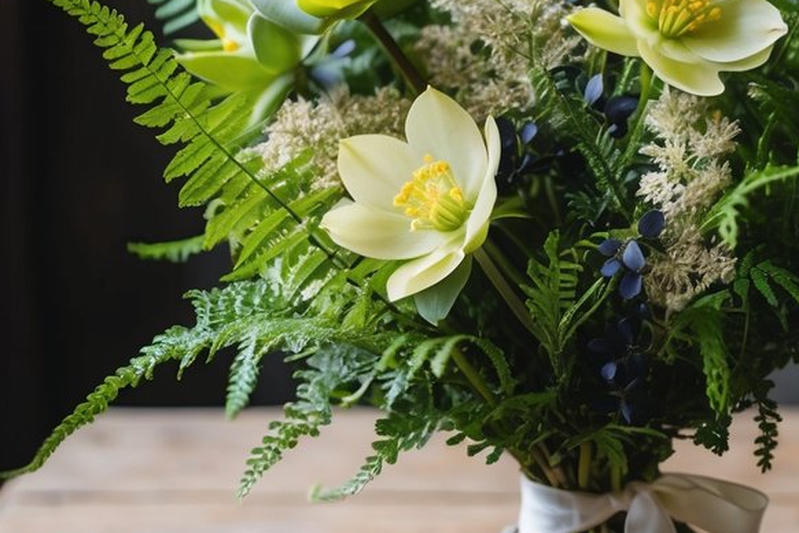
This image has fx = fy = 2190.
Operator: How wide is the hellebore flower at (419, 197), so I know how far to open the claw?
A. 12.3 in
B. 2.6 in
C. 5.7 in
D. 26.7 in
Robot: B
Operator: What depth does the camera see the hellebore flower at (419, 197) at?
A. 44.1 in
B. 27.3 in
Robot: B
